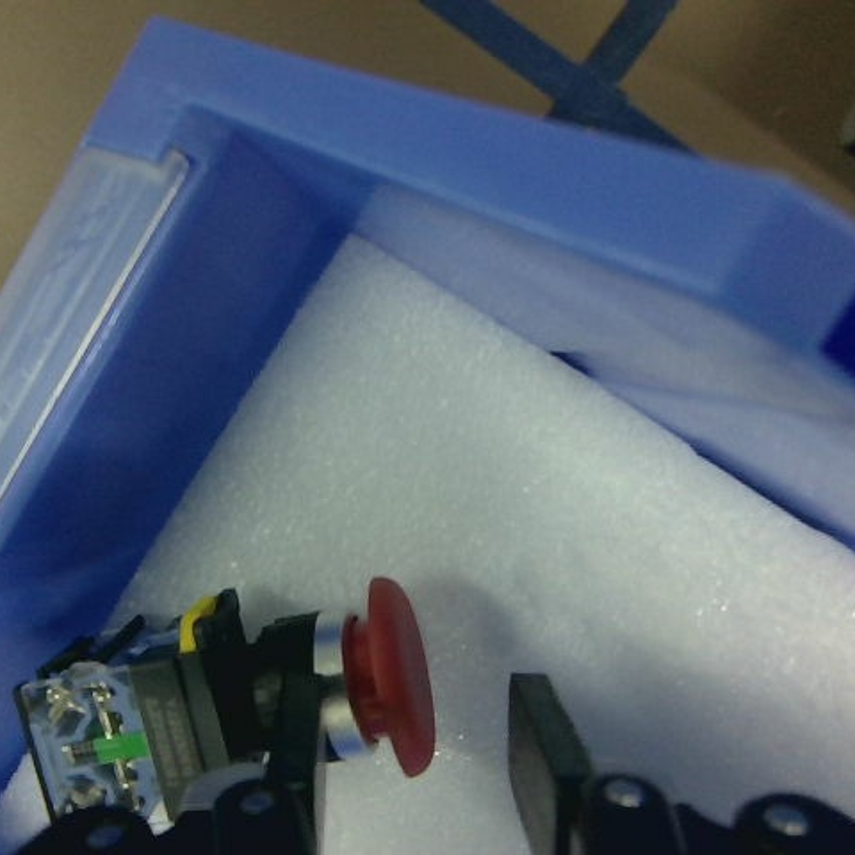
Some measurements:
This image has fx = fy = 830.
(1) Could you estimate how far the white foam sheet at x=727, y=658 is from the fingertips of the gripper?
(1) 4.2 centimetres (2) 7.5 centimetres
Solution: 2
